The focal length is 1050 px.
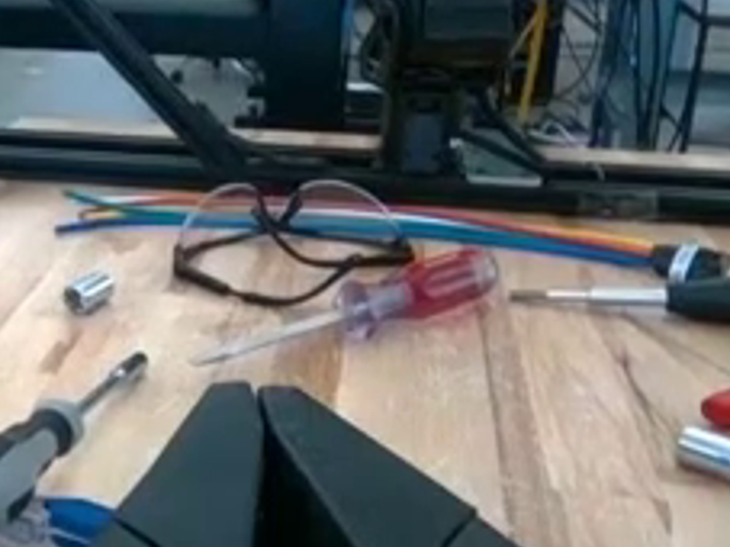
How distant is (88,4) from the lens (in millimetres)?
730

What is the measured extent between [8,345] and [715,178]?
0.542 metres

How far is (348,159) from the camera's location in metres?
0.804

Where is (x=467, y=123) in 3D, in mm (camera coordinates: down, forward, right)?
(-115, 830, 73)

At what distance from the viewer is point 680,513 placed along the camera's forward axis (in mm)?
434

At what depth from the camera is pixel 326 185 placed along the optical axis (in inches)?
29.86

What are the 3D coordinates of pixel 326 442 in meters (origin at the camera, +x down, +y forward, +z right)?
(0.014, 0.090, -0.004)

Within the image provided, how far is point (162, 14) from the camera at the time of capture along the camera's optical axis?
109.9 centimetres

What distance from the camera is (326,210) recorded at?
0.728 meters

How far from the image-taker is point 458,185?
2.512ft

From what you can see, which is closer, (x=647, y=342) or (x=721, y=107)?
(x=647, y=342)

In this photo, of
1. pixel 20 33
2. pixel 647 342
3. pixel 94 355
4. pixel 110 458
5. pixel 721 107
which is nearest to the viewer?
pixel 110 458

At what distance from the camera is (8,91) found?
957mm

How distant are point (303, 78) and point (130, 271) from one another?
53.4 centimetres

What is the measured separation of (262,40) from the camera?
1106mm

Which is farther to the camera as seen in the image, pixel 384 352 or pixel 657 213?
pixel 657 213

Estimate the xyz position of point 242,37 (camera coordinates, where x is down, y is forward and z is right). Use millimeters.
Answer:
(-252, 1109, -134)

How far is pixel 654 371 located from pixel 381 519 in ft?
1.617

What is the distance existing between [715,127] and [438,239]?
101.31 inches

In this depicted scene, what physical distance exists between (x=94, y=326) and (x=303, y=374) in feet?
0.386

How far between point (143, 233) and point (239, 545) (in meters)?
0.618

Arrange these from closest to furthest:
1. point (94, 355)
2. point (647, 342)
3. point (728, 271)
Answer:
point (94, 355)
point (647, 342)
point (728, 271)
